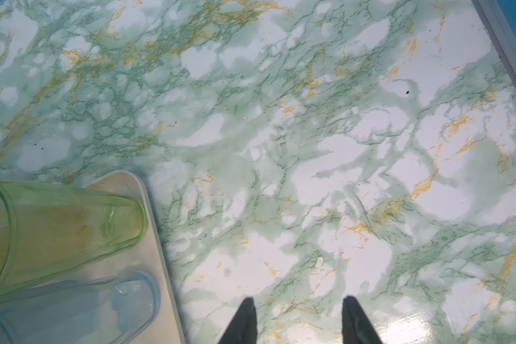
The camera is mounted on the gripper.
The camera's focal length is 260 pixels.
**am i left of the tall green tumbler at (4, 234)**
No.

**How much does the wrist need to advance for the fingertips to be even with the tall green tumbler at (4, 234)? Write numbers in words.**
Seven centimetres.

